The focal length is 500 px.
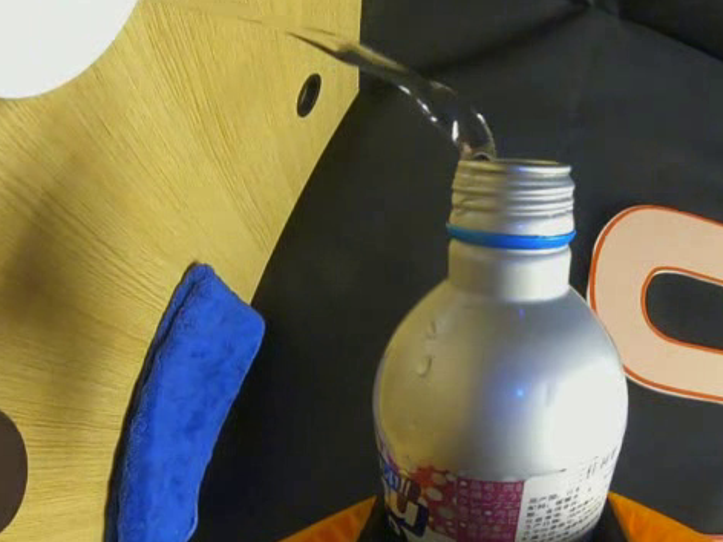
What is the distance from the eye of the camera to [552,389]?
0.085 metres

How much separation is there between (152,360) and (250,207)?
0.232 meters

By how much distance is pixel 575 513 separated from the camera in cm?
9.2

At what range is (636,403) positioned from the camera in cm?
44.7

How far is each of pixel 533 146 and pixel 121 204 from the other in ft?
1.807

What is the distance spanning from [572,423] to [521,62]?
783 mm

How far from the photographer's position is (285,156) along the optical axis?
1.939 ft

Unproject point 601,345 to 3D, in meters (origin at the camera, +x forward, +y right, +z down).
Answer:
(0.092, 0.049, 0.018)

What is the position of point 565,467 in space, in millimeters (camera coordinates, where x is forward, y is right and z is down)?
(86, 39, 45)

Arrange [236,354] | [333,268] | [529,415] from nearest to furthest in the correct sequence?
[529,415], [236,354], [333,268]

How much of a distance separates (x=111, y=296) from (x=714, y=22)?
37.83 inches

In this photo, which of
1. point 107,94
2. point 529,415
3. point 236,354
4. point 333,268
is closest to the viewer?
point 529,415

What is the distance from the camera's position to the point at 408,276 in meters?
0.571

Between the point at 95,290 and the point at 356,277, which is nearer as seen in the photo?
the point at 95,290

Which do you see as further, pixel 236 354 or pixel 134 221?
pixel 236 354

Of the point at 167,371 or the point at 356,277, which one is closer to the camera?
the point at 167,371

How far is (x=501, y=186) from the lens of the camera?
90 millimetres

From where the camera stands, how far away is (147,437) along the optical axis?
13.66 inches

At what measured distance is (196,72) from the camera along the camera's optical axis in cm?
36.8

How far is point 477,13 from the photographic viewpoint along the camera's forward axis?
2.392 ft

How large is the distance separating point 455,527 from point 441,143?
0.640 metres

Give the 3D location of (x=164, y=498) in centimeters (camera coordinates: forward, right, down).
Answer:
(36.6, -18.7, 21.6)

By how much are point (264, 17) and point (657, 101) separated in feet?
1.998
